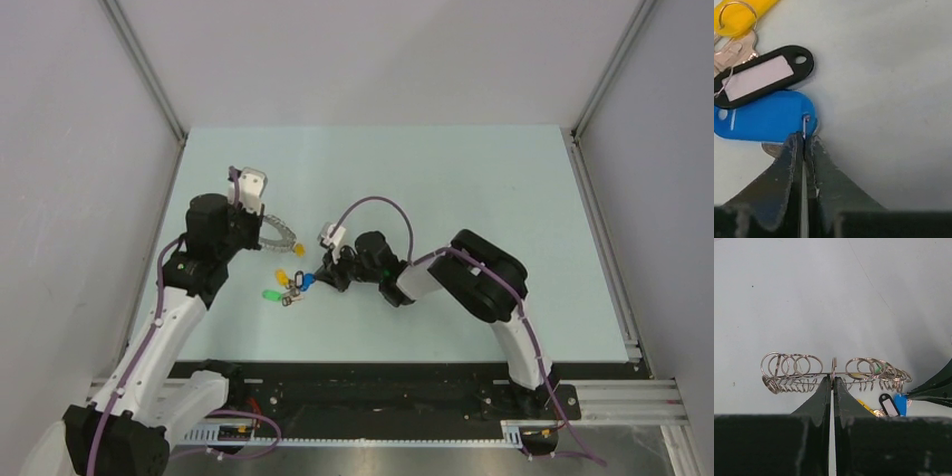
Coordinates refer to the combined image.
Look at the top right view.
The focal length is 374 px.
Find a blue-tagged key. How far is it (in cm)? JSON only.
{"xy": [758, 120], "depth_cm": 15.8}
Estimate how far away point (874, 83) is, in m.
0.159
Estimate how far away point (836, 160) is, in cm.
15.1
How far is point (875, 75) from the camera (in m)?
0.160
